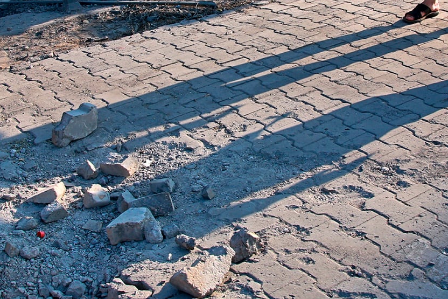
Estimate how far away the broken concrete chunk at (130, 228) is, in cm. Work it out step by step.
Edge pixels: (109, 240), (152, 214)
Actual size ≈ 21.4 cm
Apparent size = √((152 - 109)² + (240 - 214)²) = 50 px
Focal length ≈ 740 px
Depth = focal length · actual size / apparent size = 740 · 21.4 / 50 = 316.7 cm
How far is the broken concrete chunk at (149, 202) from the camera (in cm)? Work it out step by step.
Edge pixels: (129, 207), (172, 201)
Actual size ≈ 19.5 cm
Apparent size = √((172 - 129)² + (207 - 201)²) = 43 px
Depth = focal length · actual size / apparent size = 740 · 19.5 / 43 = 335.6 cm
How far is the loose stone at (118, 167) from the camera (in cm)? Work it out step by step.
Edge pixels: (101, 171), (137, 161)
Actual size ≈ 18.7 cm
Apparent size = √((137 - 101)² + (171 - 161)²) = 37 px
Depth = focal length · actual size / apparent size = 740 · 18.7 / 37 = 374.0 cm
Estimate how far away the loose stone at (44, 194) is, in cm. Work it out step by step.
Edge pixels: (28, 201), (65, 185)
Actual size ≈ 18.9 cm
Apparent size = √((65 - 28)² + (201 - 185)²) = 40 px
Depth = focal length · actual size / apparent size = 740 · 18.9 / 40 = 349.6 cm
